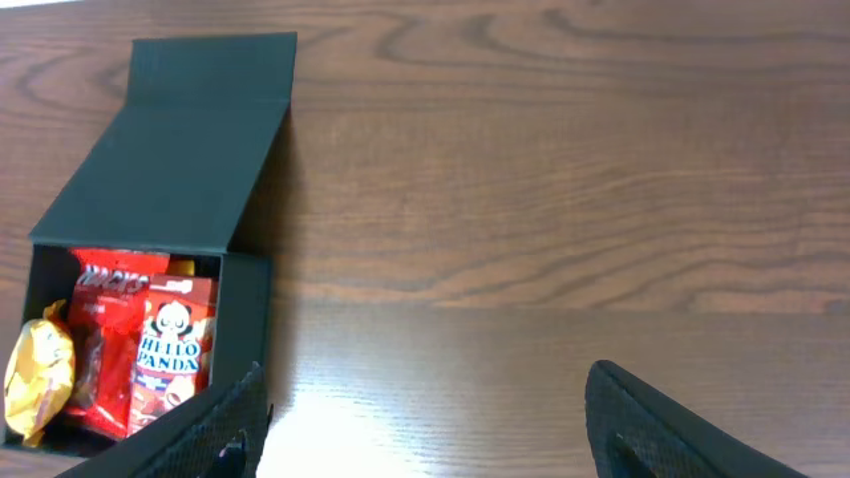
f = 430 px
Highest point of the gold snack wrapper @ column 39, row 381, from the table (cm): 9.2
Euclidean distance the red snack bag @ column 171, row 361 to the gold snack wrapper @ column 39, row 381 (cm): 12.4
